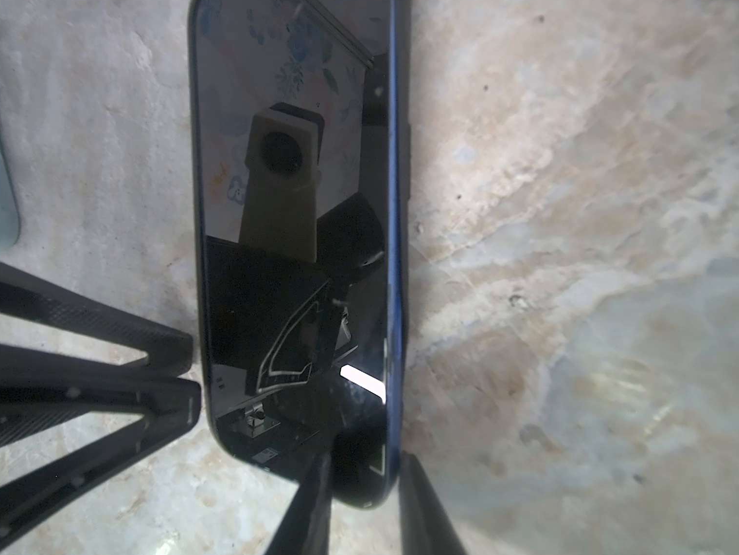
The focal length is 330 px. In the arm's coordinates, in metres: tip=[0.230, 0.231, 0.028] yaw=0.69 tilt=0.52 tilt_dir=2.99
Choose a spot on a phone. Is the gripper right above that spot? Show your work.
Phone: pixel (297, 61)
Where the gripper would land: (368, 461)
Error right in the image ~ -0.022 m
Error up in the image ~ 0.113 m
Image right, in the arm's axes = (cos(yaw), sin(yaw)) = (cos(0.69), sin(0.69)) = (0.771, 0.637)
Image up, in the arm's axes = (-sin(yaw), cos(yaw)) = (-0.637, 0.771)
Move = error right * image right + error up * image up = -0.022 * (0.771, 0.637) + 0.113 * (-0.637, 0.771) = (-0.089, 0.073) m
Goal = tip + move = (0.230, 0.231) + (-0.089, 0.073) = (0.141, 0.304) m
Length of the move = sqrt((-0.089)**2 + 0.073**2) = 0.115 m
Lined up (within 0.02 m)? 0.115 >= 0.02, so no
